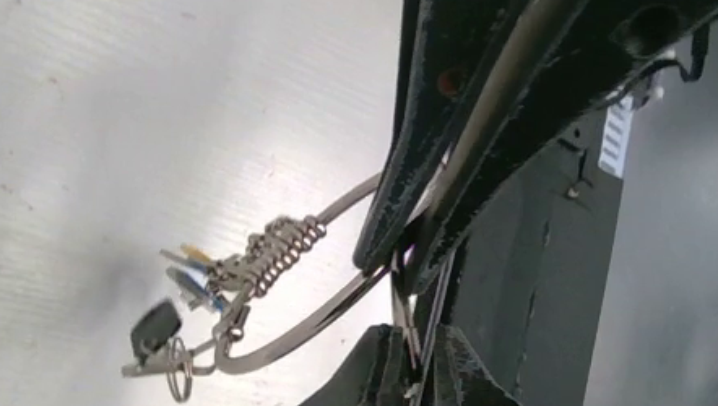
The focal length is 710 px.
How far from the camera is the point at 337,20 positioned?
40.6 cm

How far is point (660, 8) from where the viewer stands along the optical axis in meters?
0.106

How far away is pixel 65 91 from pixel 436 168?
0.803 ft

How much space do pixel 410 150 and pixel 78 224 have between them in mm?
234

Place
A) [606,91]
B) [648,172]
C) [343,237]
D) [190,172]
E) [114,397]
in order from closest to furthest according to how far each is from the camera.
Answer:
1. [606,91]
2. [114,397]
3. [190,172]
4. [343,237]
5. [648,172]

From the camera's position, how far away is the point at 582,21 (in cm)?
10.9

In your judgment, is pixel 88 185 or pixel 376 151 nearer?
pixel 88 185

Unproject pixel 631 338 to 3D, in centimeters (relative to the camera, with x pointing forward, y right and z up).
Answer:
(50.8, 20.5, -10.2)

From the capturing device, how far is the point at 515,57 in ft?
0.389

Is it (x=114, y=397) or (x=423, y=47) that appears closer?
(x=423, y=47)

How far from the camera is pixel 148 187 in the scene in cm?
34.3

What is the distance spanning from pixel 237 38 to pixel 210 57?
0.019 m

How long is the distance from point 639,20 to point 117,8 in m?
0.290

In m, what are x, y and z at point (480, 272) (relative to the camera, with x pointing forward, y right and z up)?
(0.441, 0.077, -0.044)

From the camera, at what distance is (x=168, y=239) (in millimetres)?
345

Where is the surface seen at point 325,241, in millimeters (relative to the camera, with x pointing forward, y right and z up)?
(386, -17, -21)

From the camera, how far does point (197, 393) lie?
1.123 ft

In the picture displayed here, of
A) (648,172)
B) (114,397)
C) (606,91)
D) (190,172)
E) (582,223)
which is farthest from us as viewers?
(648,172)

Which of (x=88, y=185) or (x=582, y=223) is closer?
(x=88, y=185)

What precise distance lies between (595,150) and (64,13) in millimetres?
351

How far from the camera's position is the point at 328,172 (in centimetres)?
39.1

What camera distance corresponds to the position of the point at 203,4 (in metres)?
0.367

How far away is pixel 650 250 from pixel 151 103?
382 millimetres
